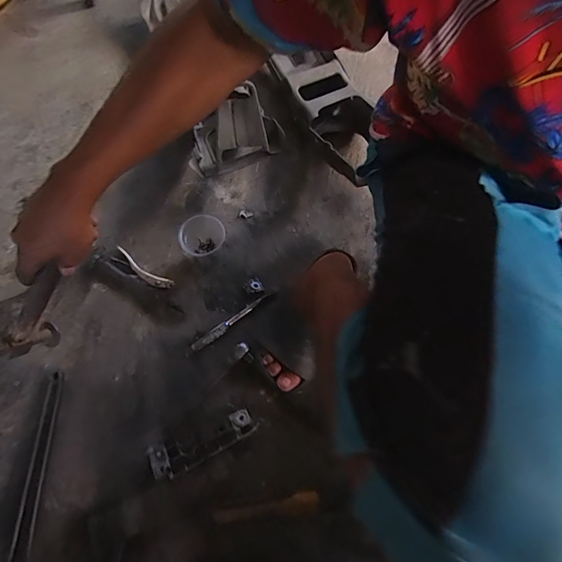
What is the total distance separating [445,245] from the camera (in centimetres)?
30.2

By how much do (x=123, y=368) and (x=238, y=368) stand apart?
207mm

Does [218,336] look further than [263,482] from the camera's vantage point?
Yes

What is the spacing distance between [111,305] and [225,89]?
19.66 inches

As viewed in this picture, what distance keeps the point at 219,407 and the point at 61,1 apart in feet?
4.07

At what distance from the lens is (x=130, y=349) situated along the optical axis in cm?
70.2

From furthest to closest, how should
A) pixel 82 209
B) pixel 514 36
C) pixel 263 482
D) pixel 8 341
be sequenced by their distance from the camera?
1. pixel 263 482
2. pixel 8 341
3. pixel 82 209
4. pixel 514 36

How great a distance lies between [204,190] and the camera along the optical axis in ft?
2.68

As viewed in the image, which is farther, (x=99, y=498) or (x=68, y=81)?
(x=68, y=81)

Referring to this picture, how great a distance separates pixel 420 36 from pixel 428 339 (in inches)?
7.36

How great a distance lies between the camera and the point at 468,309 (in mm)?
259

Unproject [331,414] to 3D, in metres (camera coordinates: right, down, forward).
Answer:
(0.084, 0.221, 0.645)

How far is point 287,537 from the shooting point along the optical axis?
1.898 feet

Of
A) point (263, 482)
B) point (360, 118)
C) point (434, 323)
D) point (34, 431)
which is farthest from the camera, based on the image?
point (360, 118)

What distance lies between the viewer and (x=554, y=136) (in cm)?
27.2

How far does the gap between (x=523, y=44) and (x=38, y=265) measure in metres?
0.50

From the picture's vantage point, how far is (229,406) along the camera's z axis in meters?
0.66

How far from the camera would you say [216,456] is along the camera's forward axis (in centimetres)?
62.1

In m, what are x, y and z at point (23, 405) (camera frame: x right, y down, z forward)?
(-0.457, 0.220, 0.690)

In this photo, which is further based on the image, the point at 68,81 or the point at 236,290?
the point at 68,81

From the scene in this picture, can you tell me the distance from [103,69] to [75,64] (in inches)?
2.88

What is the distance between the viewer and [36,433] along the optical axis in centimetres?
67.5

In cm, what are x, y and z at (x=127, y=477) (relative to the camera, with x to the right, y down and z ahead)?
(-24.3, 31.1, 61.6)
